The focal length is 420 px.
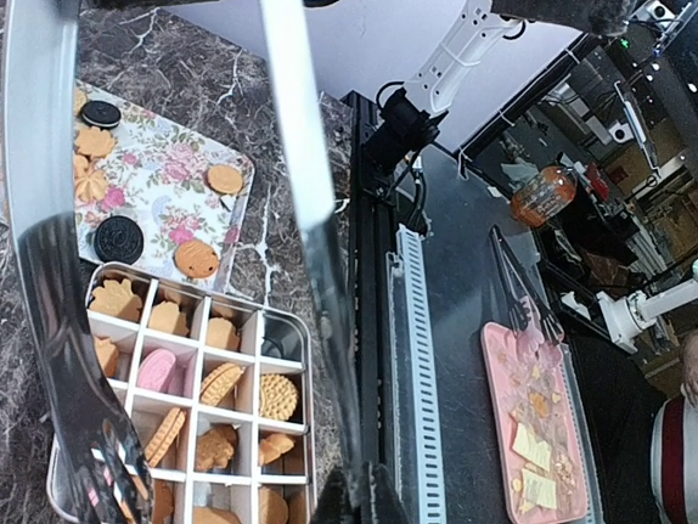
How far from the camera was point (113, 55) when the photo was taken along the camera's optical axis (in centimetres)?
45.8

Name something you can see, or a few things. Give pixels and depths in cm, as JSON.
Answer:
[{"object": "tin", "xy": [290, 455], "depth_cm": 29.4}]

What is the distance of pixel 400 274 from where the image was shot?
0.553 m

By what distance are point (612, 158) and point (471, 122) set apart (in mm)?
5470

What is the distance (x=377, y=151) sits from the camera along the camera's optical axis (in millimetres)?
641

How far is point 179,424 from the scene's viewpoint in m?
0.245

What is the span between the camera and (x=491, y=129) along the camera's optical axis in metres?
0.846

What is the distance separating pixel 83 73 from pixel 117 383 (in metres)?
0.401

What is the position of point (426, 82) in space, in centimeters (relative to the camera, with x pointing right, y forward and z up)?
(10.2, 51.1, 23.7)

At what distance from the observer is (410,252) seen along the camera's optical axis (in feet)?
1.953

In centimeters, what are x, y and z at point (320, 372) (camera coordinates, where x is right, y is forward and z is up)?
(-2.8, 39.4, -10.7)

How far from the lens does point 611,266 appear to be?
3333 mm

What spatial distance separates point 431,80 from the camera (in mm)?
505

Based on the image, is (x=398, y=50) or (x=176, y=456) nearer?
(x=176, y=456)

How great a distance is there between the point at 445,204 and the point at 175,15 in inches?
23.47

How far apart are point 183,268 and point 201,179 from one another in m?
0.124

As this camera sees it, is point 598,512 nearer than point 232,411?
No

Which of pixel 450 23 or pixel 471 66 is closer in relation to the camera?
pixel 471 66
